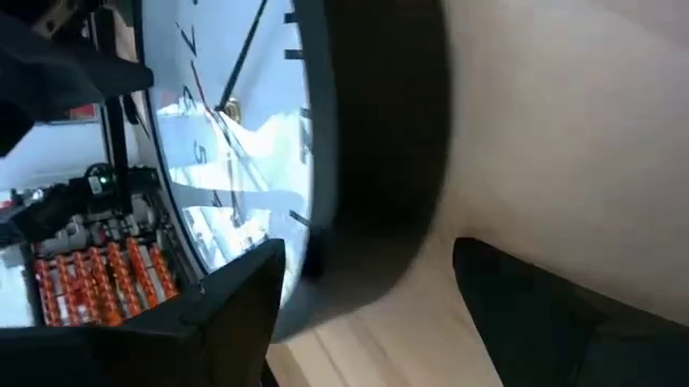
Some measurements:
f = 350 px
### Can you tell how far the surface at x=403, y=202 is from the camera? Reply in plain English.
0.092 m or so.

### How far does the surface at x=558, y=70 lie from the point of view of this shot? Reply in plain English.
About 0.072 m.

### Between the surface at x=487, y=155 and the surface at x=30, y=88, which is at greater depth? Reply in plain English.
The surface at x=30, y=88 is farther.

